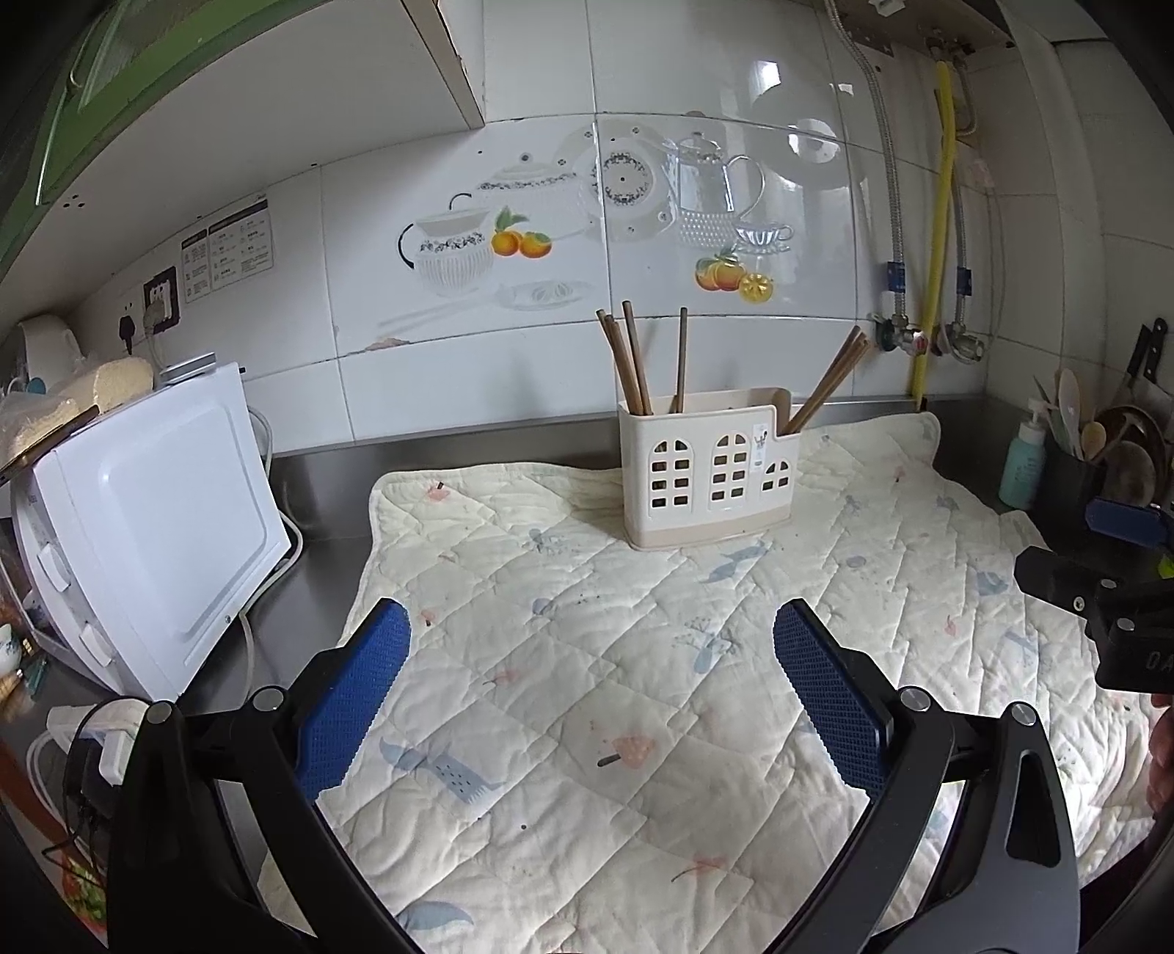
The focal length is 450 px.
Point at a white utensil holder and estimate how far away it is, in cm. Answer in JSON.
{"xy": [706, 475], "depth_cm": 43.2}
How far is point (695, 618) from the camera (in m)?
0.355
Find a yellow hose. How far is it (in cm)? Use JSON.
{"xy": [931, 303], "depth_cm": 47.2}
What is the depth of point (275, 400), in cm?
47.9
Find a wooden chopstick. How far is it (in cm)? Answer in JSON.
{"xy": [629, 319], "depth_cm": 36.2}
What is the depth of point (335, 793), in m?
0.201
